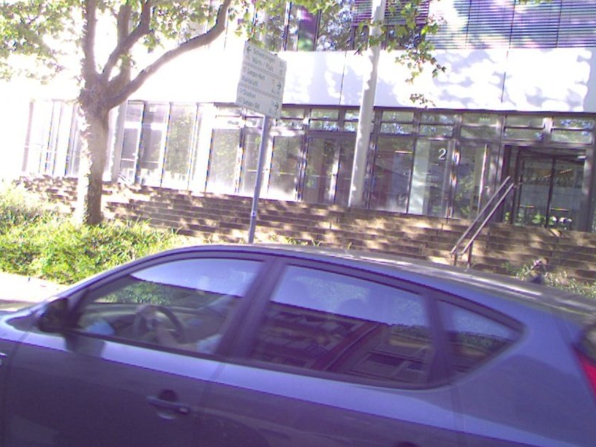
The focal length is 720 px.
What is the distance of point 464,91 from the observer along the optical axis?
21438mm

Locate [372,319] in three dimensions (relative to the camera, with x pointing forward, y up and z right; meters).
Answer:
(3.56, -0.45, 0.36)

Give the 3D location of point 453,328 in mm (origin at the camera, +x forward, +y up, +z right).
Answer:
(2480, -338, 520)

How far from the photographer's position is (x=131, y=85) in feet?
38.7

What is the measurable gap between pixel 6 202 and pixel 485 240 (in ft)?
33.0

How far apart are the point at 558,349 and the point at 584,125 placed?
2405 centimetres

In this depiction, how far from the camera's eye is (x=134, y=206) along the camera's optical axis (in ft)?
65.4

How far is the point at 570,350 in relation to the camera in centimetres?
235

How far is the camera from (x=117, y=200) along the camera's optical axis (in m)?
20.7

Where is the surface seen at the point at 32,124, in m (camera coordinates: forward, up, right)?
(30.20, 4.10, -11.42)

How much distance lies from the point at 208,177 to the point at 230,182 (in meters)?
1.15

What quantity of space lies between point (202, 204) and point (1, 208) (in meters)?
7.18

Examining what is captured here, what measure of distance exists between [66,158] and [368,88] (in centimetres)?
1650

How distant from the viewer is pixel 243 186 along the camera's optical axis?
2723cm

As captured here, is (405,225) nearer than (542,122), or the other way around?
(405,225)

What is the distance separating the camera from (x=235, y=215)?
740 inches

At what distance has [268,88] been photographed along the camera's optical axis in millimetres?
9077

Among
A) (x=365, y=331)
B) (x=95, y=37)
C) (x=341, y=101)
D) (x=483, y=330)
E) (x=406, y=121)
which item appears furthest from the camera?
(x=406, y=121)

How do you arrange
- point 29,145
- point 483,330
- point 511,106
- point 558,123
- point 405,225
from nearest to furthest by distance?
1. point 483,330
2. point 405,225
3. point 511,106
4. point 558,123
5. point 29,145

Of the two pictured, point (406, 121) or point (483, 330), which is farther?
point (406, 121)

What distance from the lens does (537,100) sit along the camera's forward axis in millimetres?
20467

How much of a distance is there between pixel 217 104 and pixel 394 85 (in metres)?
6.64

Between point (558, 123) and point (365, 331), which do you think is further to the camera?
point (558, 123)
